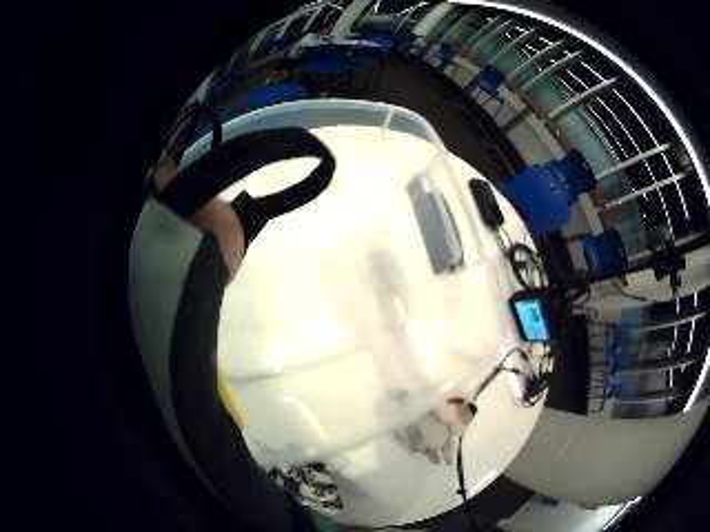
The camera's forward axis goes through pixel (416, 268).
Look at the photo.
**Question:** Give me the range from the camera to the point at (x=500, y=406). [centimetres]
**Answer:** ~30 centimetres

